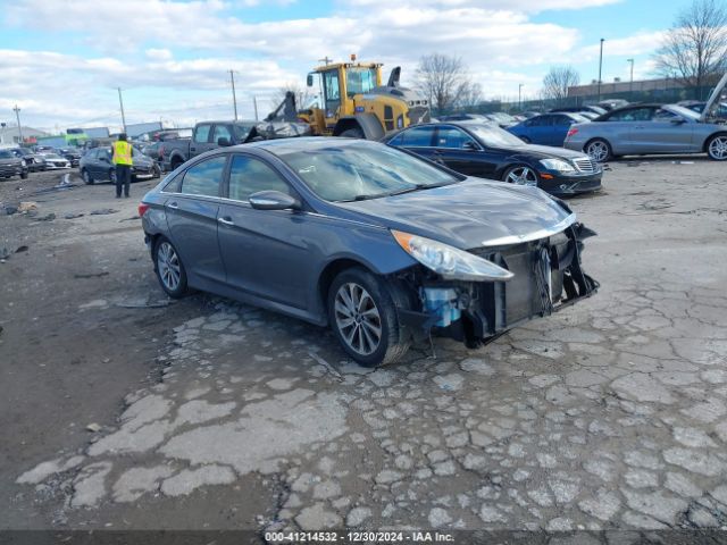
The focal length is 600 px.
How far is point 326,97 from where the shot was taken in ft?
61.4

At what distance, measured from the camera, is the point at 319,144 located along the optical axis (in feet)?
17.6

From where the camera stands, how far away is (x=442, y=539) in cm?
252

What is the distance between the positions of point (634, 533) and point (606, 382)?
4.55ft

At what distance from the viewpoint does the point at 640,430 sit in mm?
3188

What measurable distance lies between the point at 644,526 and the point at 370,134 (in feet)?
50.3

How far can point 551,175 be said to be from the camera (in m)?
9.98

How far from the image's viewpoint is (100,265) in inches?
325

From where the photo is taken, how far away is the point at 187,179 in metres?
6.02

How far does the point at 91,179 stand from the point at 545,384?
21.8m

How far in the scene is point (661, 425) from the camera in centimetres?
322

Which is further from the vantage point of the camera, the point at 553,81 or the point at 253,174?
the point at 553,81

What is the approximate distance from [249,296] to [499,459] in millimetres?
2765

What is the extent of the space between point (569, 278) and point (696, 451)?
189cm

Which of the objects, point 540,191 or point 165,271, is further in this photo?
point 165,271

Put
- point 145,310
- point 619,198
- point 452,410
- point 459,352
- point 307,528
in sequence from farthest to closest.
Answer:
point 619,198, point 145,310, point 459,352, point 452,410, point 307,528

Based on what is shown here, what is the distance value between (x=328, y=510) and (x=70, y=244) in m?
8.83

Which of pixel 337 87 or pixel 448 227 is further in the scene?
pixel 337 87

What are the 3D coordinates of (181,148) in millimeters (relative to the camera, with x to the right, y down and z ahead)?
(-5997, -4091, 19609)

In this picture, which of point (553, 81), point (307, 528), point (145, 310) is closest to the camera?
point (307, 528)

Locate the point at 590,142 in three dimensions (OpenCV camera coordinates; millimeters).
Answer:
(6029, -3460, 15859)

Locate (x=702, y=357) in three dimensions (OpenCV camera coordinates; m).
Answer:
(2.28, 0.57, 4.01)

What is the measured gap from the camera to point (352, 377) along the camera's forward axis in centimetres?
408
